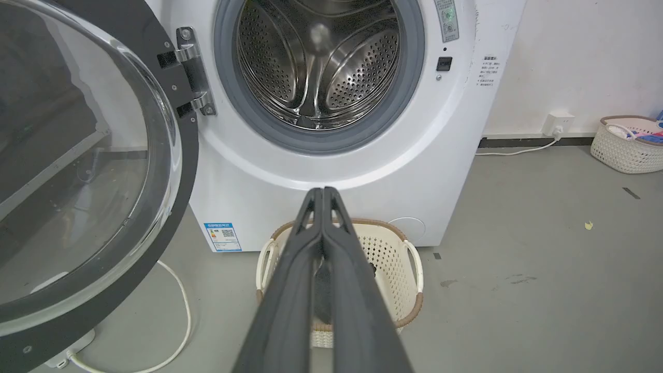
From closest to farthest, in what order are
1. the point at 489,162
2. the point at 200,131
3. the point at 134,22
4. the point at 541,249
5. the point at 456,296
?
the point at 134,22 < the point at 200,131 < the point at 456,296 < the point at 541,249 < the point at 489,162

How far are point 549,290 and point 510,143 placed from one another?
69.0 cm

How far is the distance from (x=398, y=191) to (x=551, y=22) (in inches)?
34.22

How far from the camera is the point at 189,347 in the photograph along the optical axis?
0.513 meters

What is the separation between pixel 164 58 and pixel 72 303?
1.034 ft

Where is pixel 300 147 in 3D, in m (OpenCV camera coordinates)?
(-0.057, -0.066, 0.505)

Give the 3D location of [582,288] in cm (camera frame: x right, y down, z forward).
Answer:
(62.5, 26.5, 58.4)

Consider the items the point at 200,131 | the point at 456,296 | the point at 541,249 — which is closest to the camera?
the point at 200,131

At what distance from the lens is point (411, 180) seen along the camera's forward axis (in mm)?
528

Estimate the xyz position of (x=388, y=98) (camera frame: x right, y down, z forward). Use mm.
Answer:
(107, -150, 458)

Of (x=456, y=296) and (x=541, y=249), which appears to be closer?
(x=456, y=296)

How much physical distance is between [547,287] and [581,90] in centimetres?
85.6

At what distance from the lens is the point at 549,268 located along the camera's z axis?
63.5cm

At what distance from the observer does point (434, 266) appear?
25.83 inches

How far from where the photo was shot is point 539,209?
2.623 feet

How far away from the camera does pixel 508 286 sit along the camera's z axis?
0.602 meters

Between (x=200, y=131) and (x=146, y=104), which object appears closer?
(x=146, y=104)

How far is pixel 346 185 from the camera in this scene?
21.26 inches

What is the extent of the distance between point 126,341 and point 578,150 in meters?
1.700

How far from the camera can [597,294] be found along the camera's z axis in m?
0.567

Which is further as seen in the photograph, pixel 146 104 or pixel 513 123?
pixel 513 123

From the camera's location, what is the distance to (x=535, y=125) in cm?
103.6

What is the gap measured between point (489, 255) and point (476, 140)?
14.93 inches
